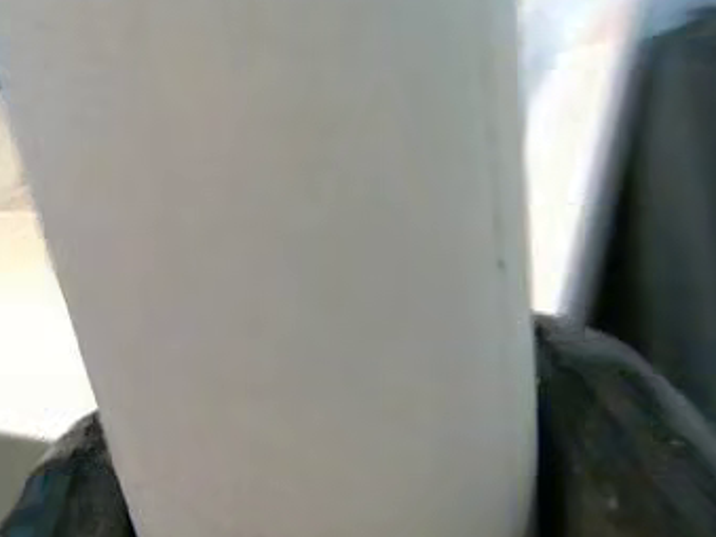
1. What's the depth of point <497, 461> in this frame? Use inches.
Around 3 inches
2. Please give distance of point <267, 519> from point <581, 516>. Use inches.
Around 1 inch
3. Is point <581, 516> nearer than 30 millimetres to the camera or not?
No
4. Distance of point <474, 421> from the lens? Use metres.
Around 0.06 metres
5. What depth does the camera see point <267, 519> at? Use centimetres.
Around 6 centimetres
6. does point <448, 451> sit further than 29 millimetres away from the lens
Yes
